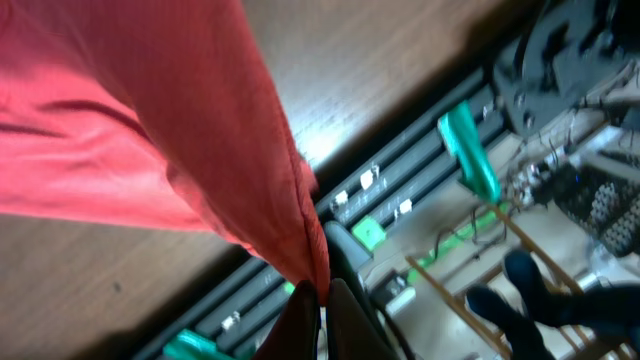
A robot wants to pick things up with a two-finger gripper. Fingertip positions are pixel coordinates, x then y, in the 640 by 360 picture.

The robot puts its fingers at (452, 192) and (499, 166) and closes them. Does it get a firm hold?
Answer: Yes

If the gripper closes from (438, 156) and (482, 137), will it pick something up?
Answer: Yes

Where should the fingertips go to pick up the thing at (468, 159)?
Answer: [[441, 170], [488, 145]]

